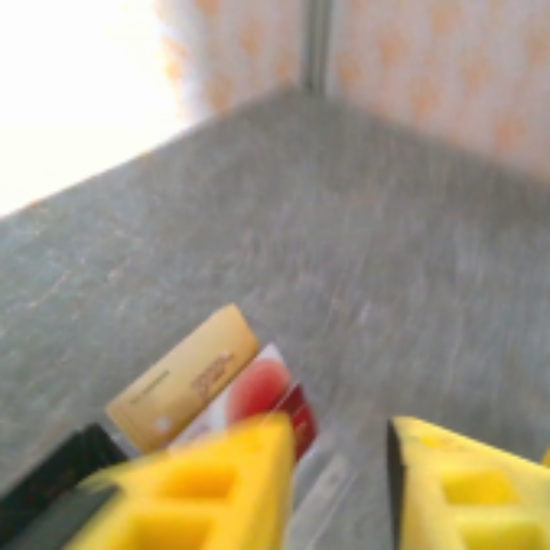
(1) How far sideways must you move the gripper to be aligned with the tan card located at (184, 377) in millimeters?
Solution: left: 85
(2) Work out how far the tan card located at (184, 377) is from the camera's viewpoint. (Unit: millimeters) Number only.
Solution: 248
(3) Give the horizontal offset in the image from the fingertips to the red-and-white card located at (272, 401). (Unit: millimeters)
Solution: left: 41
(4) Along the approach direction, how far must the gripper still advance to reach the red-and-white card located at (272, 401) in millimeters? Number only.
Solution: 146
